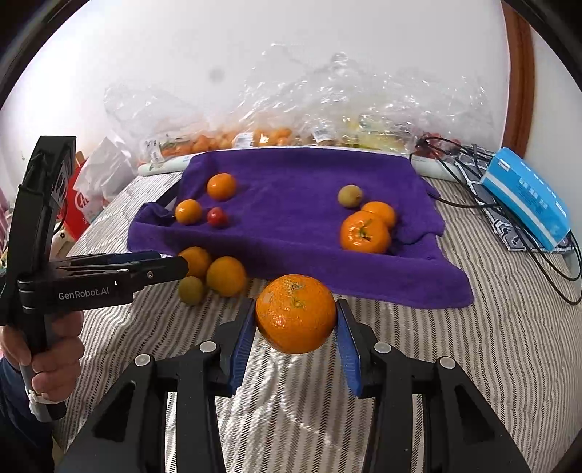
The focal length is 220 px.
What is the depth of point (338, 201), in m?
0.25
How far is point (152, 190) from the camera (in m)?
0.38
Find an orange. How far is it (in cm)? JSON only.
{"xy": [295, 307], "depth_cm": 10.0}
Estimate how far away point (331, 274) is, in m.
0.17
